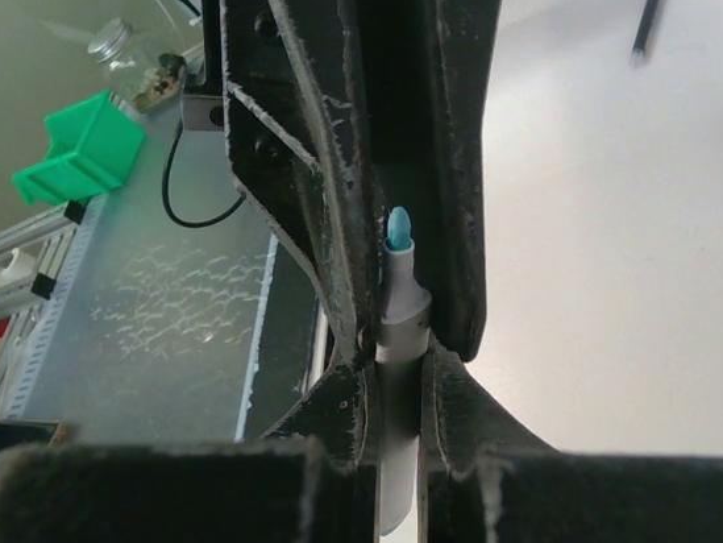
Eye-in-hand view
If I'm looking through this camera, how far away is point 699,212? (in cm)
34.6 centimetres

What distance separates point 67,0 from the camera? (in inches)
50.9 inches

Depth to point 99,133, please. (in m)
0.796 metres

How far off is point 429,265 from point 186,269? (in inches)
22.0 inches

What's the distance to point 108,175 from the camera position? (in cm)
80.1 centimetres

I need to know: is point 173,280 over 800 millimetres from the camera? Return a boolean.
False

